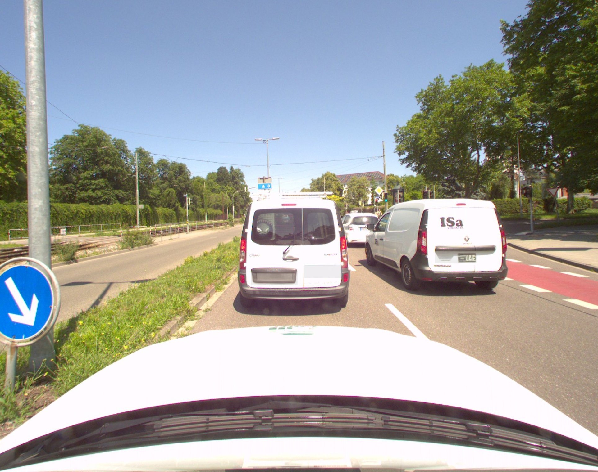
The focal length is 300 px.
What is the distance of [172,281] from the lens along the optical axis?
5995 millimetres

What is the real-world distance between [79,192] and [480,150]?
167ft

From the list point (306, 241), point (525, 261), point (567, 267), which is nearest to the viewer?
point (306, 241)

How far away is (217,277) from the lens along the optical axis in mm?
6610

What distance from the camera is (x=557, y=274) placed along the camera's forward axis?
727cm

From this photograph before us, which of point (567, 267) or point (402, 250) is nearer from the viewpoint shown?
point (402, 250)

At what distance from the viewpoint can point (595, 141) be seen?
58.8ft

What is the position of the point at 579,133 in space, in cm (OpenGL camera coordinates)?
(1495, 543, -1632)

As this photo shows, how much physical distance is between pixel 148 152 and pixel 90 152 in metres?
7.17

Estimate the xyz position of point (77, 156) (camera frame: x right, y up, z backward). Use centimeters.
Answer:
(-3127, 1108, -4052)

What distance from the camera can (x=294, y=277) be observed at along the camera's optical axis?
177 inches

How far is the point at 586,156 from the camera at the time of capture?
16.1m

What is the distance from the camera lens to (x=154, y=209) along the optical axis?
4771 cm

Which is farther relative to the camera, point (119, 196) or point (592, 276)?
point (119, 196)

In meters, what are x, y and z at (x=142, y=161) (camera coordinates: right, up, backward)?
(-22.25, 10.34, -41.01)

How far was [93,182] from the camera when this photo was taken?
3907cm

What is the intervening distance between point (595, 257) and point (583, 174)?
1089 centimetres

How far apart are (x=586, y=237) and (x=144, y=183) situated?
154 feet

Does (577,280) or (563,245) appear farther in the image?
(563,245)

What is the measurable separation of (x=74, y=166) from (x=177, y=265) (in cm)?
4707

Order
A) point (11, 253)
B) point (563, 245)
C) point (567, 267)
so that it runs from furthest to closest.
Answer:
point (11, 253), point (563, 245), point (567, 267)

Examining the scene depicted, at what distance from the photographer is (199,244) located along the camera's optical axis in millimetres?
16134

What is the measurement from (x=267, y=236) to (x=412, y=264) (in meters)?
2.84
